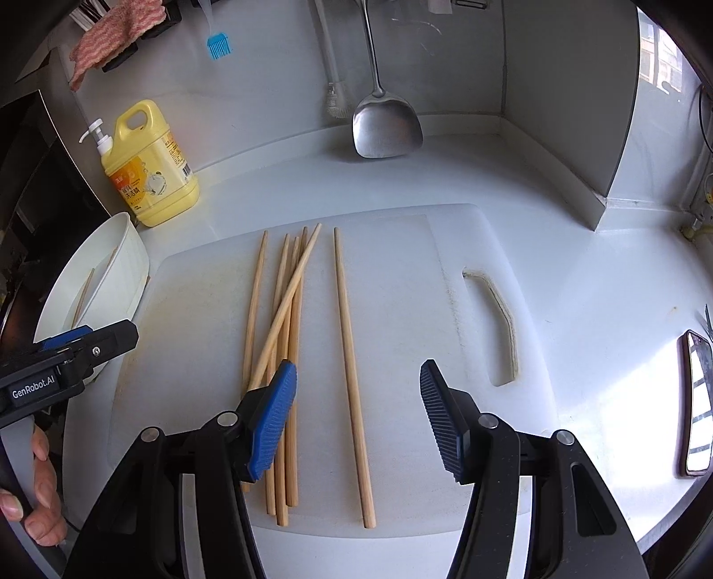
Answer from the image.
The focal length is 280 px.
- Compute the depth of point x=199, y=183 in camera coordinates. Measure in centimeters. Digits only.
= 41.1
- camera to point x=407, y=95 longer than camera to point x=423, y=267? Write 1 for yes and 0 for no.
= 1
- From this vantage point, how far off is point x=192, y=358? Measure in centimeters. Digits only.
= 20.3
- What is the depth value of point x=374, y=284? Measure in centimeters. Digits only.
= 21.4
- Looking at this photo, what's the depth of point x=436, y=113? Measure in centimeters. Digits only.
= 36.2
- Quick one: depth of point x=165, y=146? Measure in centimeters. Digits only.
= 29.0
- What's the length of the vector from point x=407, y=95 to point x=374, y=284? Measure in centimeters. Digits only.
= 34.4
